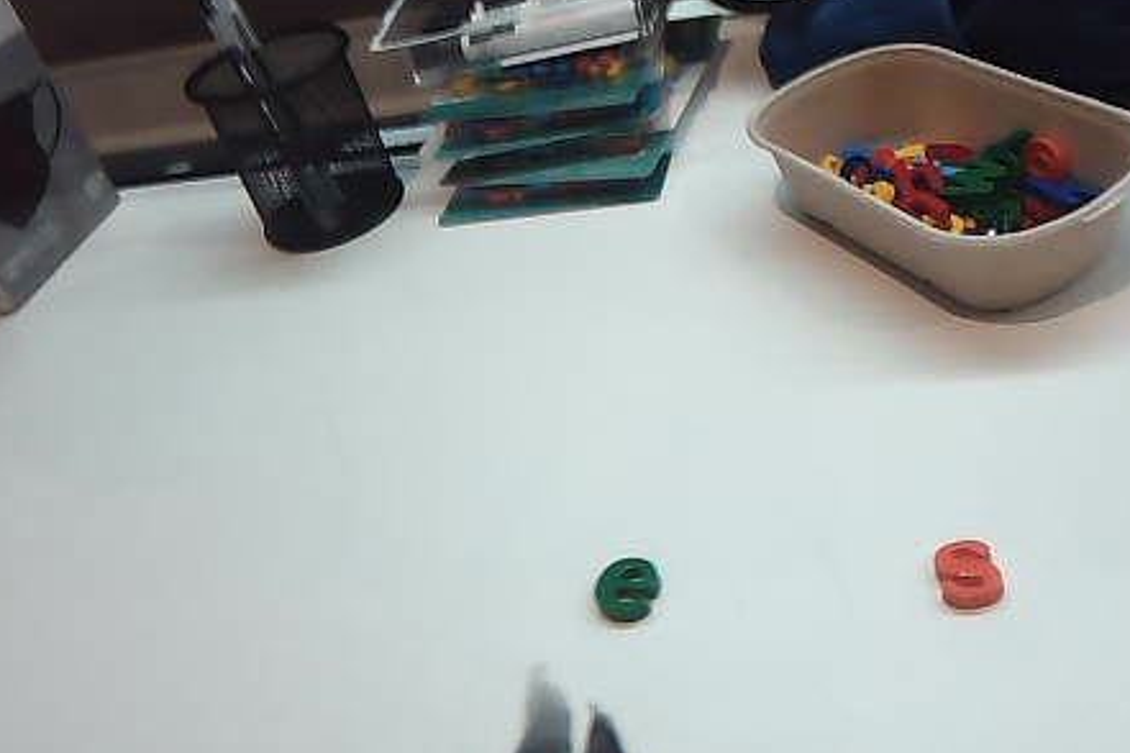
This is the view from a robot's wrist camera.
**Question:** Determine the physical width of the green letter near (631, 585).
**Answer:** 23mm

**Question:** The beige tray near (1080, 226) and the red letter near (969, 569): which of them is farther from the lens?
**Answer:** The beige tray

